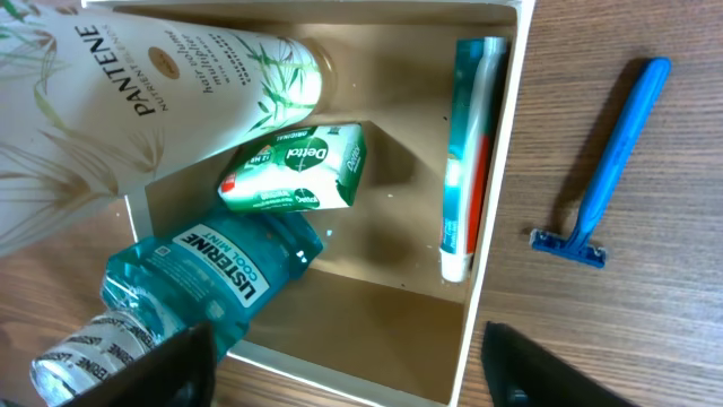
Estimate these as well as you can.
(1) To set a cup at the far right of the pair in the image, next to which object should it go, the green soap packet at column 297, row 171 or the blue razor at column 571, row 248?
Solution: the blue razor
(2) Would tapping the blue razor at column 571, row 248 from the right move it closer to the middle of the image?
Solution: yes
